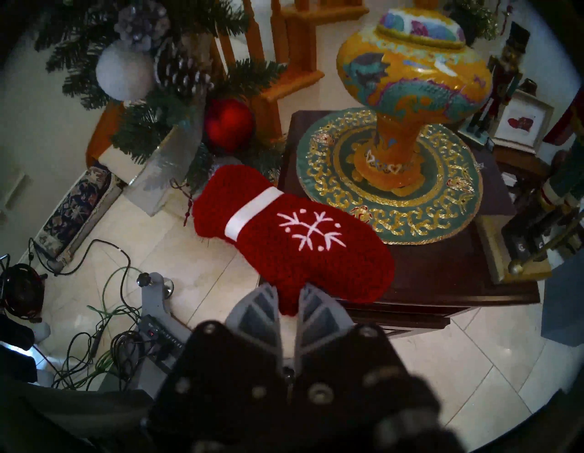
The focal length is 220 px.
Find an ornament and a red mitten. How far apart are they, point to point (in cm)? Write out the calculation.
Ornament: pixel (230, 125), depth ≈ 29.6 cm
Red mitten: pixel (295, 239), depth ≈ 11.1 cm
Offset across the image ≈ 16.7 cm
Depth offset = 29.6 − 11.1 = 18.5 cm
Total distance = √(offset across the image² + depth offset²) = √(16.7² + 18.5²) = 24.9 cm
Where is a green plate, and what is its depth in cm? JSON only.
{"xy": [441, 208], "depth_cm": 25.1}
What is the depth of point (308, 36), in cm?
61.3
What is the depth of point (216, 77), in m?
0.295
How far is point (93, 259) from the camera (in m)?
1.093
